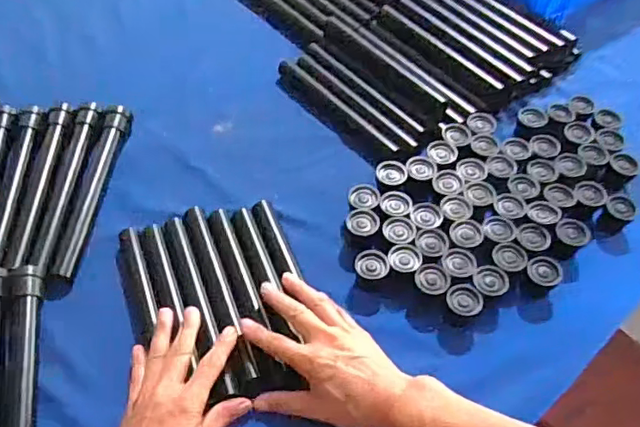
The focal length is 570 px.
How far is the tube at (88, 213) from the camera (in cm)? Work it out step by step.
Endpoints: (122, 108), (54, 296)
Actual size ~ 23.1 cm
Size in pixels = sqrt((122 - 54)**2 + (296 - 108)**2) = 200 px
Depth = focal length * actual size / size in pixels = 570 * 23.1 / 200 = 65.8 cm
